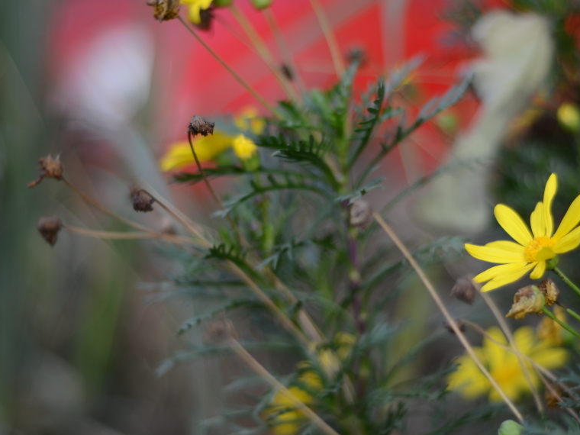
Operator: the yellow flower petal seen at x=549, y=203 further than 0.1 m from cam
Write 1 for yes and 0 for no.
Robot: 1
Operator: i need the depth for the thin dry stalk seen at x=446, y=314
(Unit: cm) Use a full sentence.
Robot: From the lens, the thin dry stalk seen at x=446, y=314 is about 21.0 cm away.
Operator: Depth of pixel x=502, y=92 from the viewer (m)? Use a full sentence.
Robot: Relative to the camera, pixel x=502, y=92 sits at a depth of 0.300 m.
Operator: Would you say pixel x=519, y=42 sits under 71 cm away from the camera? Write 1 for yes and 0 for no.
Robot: 1
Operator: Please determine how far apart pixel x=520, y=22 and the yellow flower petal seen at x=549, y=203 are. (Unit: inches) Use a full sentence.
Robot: The segment joining pixel x=520, y=22 and the yellow flower petal seen at x=549, y=203 has a length of 6.0 in.
